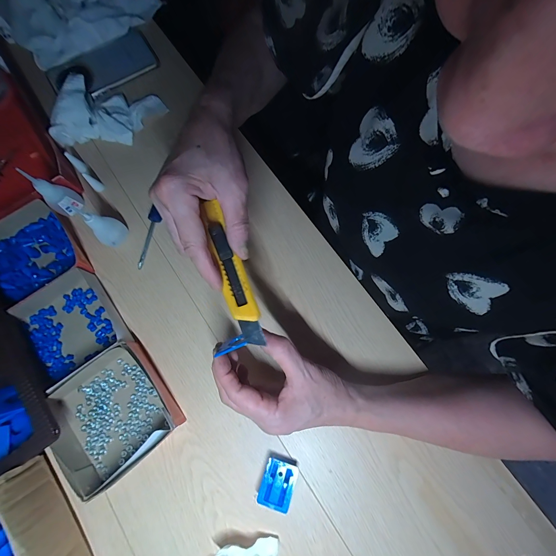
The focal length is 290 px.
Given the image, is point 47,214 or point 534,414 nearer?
point 534,414

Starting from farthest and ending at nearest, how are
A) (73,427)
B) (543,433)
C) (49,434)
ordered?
(73,427)
(49,434)
(543,433)

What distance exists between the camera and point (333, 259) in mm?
392

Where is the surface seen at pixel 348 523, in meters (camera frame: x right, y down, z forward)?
(0.077, 0.265, 0.310)

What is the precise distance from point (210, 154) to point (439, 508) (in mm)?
430

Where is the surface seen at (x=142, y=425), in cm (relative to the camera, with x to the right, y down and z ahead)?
(-16.1, 17.5, 34.2)

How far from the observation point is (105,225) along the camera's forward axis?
35.7 cm

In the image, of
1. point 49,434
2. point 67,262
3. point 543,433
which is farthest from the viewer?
point 67,262

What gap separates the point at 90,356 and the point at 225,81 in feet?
1.16

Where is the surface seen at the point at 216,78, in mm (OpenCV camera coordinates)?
(-59, -190, 273)

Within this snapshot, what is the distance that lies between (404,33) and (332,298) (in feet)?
0.88

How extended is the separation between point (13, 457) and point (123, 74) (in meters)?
0.53

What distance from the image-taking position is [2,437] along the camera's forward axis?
0.31 metres

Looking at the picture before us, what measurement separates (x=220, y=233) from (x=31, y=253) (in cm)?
31.1

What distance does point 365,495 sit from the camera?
318 millimetres

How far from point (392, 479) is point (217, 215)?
34.5 centimetres

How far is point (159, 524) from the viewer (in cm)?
32.3

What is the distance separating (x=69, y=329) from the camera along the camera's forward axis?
0.37 metres

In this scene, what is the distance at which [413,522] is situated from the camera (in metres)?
0.31

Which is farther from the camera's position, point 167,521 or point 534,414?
point 167,521

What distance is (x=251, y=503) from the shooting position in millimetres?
319

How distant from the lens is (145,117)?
445mm

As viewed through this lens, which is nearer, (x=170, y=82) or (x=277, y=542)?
(x=277, y=542)
